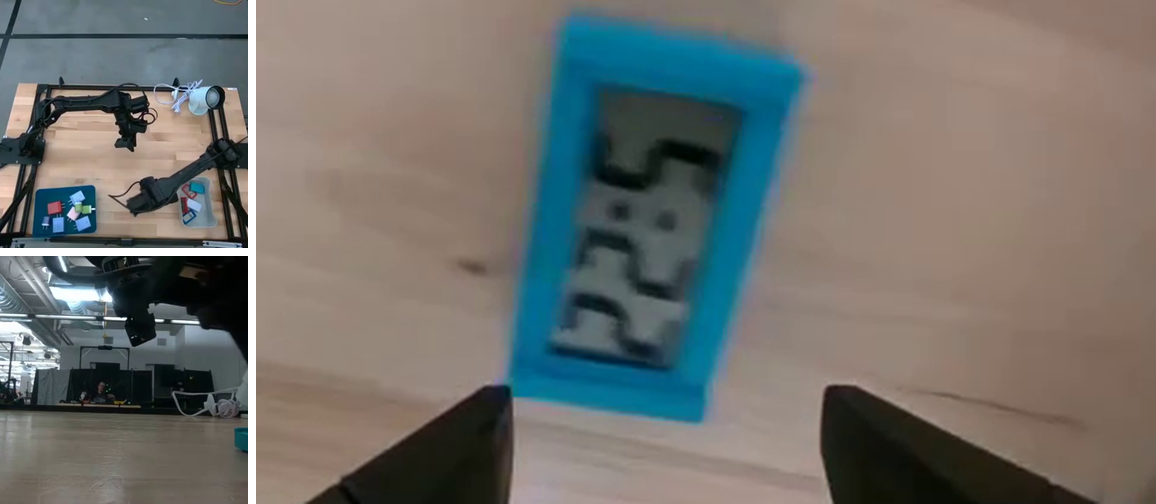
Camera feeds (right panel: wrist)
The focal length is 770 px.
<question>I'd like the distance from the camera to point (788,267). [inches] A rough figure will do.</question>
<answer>6 inches</answer>
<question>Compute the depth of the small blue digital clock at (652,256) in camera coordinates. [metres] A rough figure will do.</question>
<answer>0.13 metres</answer>
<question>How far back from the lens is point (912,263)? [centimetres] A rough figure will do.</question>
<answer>15 centimetres</answer>
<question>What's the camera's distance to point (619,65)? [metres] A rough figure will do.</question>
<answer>0.11 metres</answer>
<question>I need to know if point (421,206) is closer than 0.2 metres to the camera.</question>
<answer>Yes</answer>
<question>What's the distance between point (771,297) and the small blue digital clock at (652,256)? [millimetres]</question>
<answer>31 millimetres</answer>
